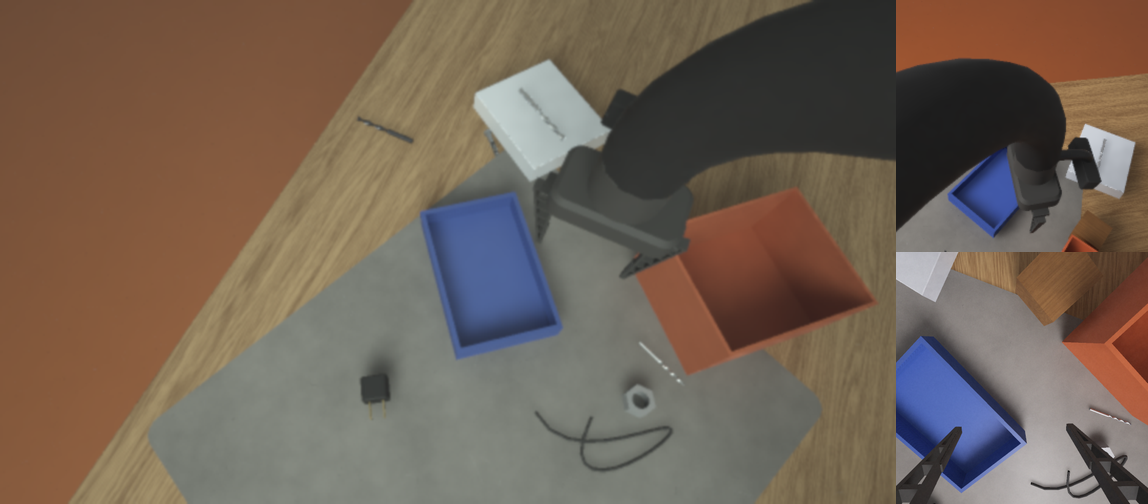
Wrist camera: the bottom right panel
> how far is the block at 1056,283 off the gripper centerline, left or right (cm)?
Roughly 3.4 centimetres right for the block at 1056,283.
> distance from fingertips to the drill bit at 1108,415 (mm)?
The drill bit at 1108,415 is 141 millimetres away.
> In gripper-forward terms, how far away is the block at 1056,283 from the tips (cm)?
Estimated 4.1 centimetres.
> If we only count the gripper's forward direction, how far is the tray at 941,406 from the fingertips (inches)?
Estimated 3.0 inches.
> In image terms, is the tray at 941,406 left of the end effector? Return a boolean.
true
